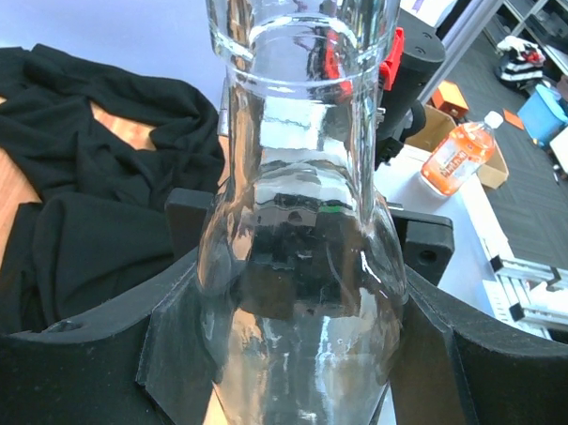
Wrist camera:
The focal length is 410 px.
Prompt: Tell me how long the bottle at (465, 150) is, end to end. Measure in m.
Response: The longest side of the bottle at (465, 150) is approximately 0.202 meters.

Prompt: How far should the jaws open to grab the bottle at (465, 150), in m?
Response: The estimated width of the bottle at (465, 150) is 0.092 meters.

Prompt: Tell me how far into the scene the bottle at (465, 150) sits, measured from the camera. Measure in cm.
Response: The distance from the camera to the bottle at (465, 150) is 83.2 centimeters.

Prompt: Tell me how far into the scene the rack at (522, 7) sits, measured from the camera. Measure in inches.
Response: The rack at (522, 7) lies at roughly 156.6 inches from the camera.

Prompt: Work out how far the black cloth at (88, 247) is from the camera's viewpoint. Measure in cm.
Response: The black cloth at (88, 247) sits 43.0 centimeters from the camera.

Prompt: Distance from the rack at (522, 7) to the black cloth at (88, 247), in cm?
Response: Measured in 3D, the distance from the black cloth at (88, 247) to the rack at (522, 7) is 473.6 centimeters.

